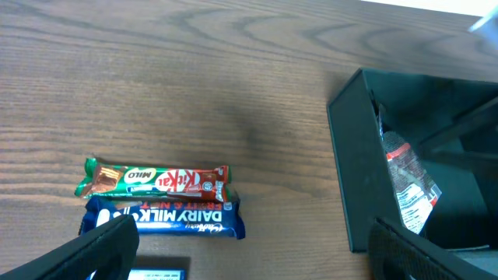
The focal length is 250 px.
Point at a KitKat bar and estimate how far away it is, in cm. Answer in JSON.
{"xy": [113, 180], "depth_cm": 23.0}
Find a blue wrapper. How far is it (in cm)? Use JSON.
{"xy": [177, 218], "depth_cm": 22.8}
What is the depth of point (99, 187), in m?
0.227
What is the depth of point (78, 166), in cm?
24.7
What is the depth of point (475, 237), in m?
0.296
